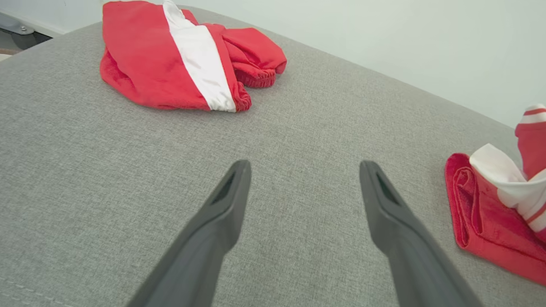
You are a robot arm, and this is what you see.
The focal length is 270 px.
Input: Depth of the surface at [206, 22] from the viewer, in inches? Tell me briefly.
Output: The camera is separated from the surface at [206, 22] by 17.9 inches.
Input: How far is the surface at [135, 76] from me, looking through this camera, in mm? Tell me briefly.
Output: The surface at [135, 76] is at a depth of 252 millimeters.
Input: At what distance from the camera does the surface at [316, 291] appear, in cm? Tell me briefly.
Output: In camera coordinates, the surface at [316, 291] has a depth of 18.9 centimeters.
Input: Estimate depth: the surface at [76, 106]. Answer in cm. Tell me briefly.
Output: The depth of the surface at [76, 106] is 24.6 centimeters.
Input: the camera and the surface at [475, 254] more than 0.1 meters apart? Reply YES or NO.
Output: YES.
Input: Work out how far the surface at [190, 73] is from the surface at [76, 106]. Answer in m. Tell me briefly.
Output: Measured point to point, the surface at [190, 73] and the surface at [76, 106] are 0.101 meters apart.
